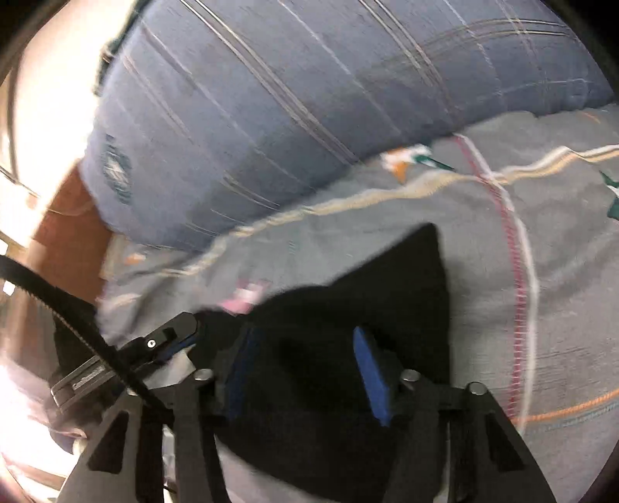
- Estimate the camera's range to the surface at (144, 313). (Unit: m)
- approximately 0.443 metres
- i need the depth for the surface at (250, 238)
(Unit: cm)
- approximately 37.7 centimetres
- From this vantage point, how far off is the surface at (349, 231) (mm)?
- approximately 239 millimetres
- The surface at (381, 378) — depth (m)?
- approximately 0.078 metres
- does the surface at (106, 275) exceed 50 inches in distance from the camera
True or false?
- false
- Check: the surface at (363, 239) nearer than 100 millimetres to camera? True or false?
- false
